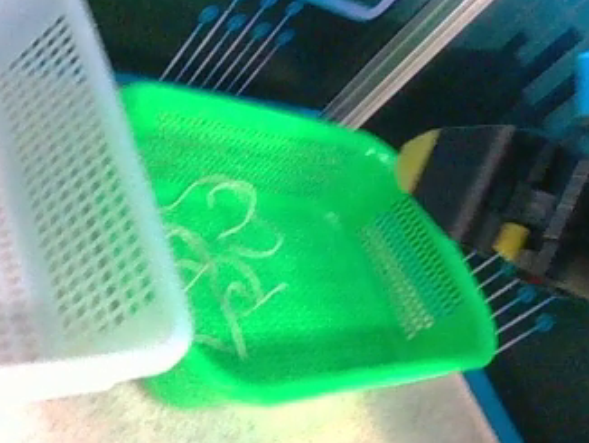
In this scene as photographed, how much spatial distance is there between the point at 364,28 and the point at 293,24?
0.103m

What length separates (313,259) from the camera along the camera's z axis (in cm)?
70.6

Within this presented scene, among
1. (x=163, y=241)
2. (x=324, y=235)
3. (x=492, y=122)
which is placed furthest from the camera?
(x=492, y=122)

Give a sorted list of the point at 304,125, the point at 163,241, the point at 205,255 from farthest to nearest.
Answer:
the point at 304,125 → the point at 205,255 → the point at 163,241

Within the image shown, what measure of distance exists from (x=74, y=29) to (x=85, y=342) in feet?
0.754

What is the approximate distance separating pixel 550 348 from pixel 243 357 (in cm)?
37.8

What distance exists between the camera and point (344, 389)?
0.491 meters

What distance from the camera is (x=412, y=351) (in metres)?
0.699

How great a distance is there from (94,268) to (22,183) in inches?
4.15

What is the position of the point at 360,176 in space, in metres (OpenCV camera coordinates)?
(0.070, -0.048, 0.745)

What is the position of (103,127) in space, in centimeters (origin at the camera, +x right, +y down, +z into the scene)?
(-13.0, -6.4, 48.3)

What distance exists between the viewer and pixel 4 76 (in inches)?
21.86

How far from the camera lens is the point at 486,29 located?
0.815 metres

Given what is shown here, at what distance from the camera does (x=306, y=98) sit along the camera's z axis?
90.1 centimetres

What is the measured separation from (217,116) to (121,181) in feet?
0.507

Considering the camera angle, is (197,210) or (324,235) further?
(324,235)

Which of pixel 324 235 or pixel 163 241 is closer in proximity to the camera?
pixel 163 241

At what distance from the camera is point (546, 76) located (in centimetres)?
76.9

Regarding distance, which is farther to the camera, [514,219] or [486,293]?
[486,293]

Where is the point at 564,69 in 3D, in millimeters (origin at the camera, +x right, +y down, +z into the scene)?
(295, -166, 754)

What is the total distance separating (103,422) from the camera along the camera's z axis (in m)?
0.467

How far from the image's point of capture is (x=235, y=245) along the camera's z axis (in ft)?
2.103
